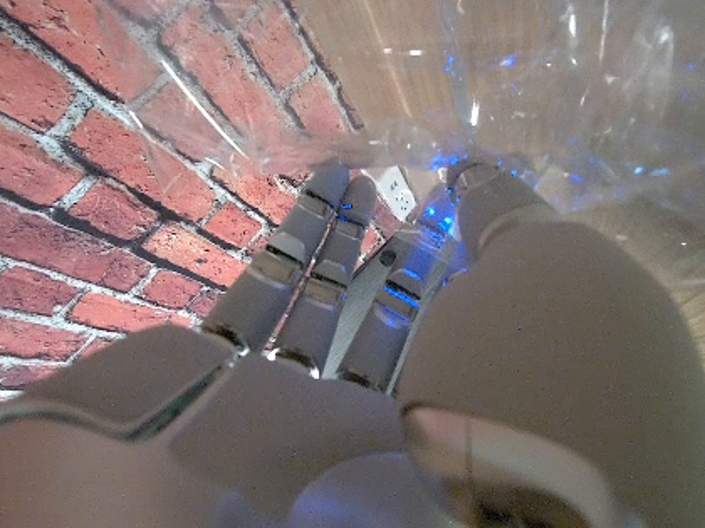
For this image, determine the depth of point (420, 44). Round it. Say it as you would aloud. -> twenty-eight centimetres
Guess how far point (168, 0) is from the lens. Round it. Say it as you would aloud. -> thirty-nine centimetres
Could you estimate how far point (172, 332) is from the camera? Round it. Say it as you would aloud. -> eight centimetres
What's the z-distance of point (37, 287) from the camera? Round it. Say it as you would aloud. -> forty-nine centimetres
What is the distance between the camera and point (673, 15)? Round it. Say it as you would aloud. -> twelve centimetres
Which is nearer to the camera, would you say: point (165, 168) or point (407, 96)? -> point (407, 96)
